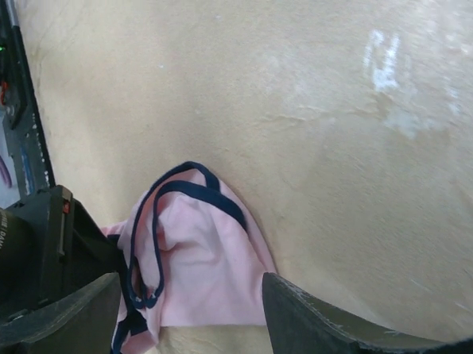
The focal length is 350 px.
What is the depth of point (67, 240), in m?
0.202
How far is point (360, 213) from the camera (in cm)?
14.7
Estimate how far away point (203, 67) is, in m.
0.212
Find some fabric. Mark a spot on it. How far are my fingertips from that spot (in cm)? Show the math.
Where the fingertips would meet: pixel (188, 279), depth ≈ 14.6 cm
Fabric: pixel (188, 237), depth ≈ 21.5 cm
Forward = object depth - fingertip depth = 21.5 - 14.6 = 6.9 cm
Right of the fingertips ≈ -0.1 cm
Down from the fingertips ≈ -0.9 cm
Distance = √(forward² + right² + down²) = √(6.9² + (-0.1)² + (-0.9)²) = 7.0 cm
